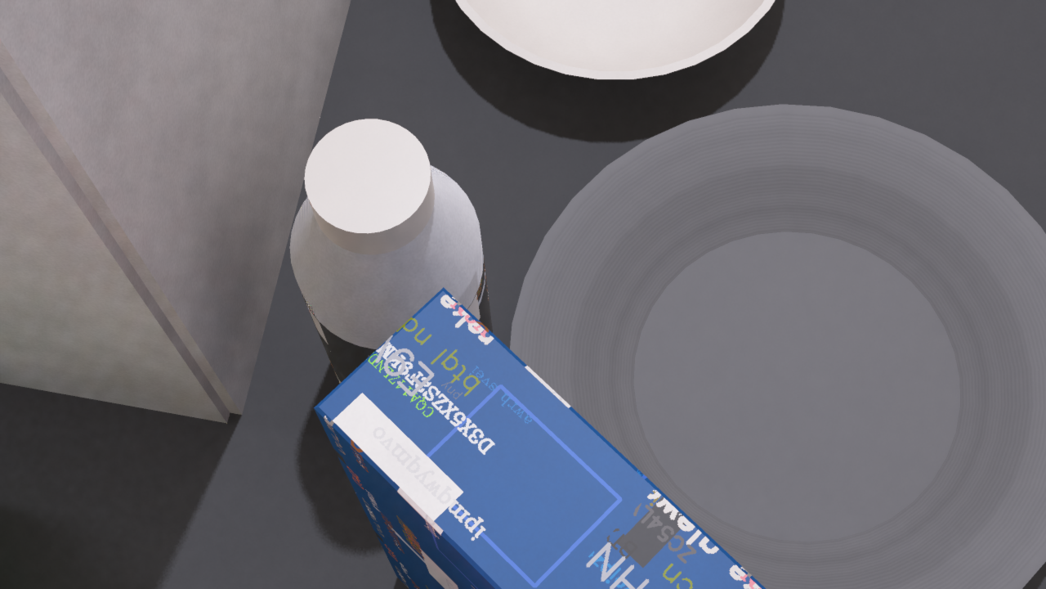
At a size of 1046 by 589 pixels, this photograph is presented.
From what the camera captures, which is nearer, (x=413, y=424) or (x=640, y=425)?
(x=413, y=424)

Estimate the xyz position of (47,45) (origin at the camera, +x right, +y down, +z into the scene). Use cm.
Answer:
(-9.1, -4.8, 30.4)

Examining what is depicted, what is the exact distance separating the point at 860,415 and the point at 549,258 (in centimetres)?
10.7

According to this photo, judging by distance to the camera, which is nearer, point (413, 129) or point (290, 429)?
point (290, 429)

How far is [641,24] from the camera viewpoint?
1.768 feet

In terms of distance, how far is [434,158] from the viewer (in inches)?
20.75

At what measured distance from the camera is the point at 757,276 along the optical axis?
50.5cm

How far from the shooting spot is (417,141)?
1.248 ft

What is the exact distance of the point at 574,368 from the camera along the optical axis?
0.487m

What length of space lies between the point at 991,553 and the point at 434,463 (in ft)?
0.713

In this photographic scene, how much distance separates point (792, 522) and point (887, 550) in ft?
0.095

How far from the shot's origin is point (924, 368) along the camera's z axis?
492mm

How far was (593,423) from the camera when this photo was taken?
0.482 m

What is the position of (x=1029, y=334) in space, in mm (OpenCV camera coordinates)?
(155, 12, 486)

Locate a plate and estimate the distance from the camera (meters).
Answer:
(810,345), 0.496 meters

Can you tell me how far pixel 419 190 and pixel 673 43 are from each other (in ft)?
0.594

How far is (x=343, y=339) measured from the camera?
42.0 centimetres

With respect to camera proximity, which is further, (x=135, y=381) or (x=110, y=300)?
(x=135, y=381)
